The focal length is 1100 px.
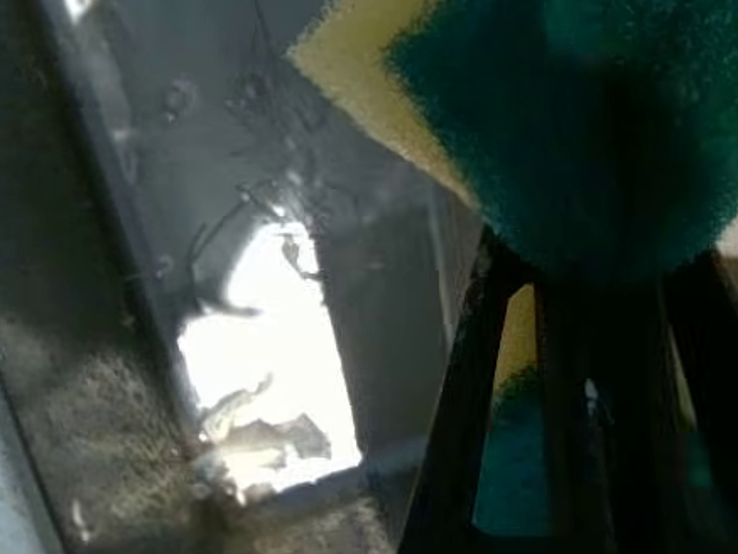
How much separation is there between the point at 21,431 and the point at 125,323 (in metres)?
0.174

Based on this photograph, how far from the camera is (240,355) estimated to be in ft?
1.674

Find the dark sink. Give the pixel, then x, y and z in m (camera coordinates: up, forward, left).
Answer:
[223,130], at (0.066, 0.502, 0.064)

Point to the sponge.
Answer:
(610, 43)

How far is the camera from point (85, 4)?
491mm

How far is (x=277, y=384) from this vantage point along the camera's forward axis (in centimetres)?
51.4

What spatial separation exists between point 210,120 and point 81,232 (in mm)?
79

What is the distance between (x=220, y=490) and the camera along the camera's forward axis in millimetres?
514

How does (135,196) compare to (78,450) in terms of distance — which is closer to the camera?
(78,450)

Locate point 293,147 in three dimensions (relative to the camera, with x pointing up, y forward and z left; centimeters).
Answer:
(5.9, 50.7, 3.3)

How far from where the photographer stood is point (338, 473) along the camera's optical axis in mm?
521

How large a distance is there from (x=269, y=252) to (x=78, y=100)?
0.344ft

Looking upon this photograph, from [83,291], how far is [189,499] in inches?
4.48

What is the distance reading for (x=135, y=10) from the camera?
1.621ft

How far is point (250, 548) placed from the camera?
51.0cm

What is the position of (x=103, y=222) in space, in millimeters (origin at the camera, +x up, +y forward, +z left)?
(24, 497, 114)

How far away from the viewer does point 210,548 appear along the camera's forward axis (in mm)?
491

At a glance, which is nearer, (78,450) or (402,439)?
(78,450)
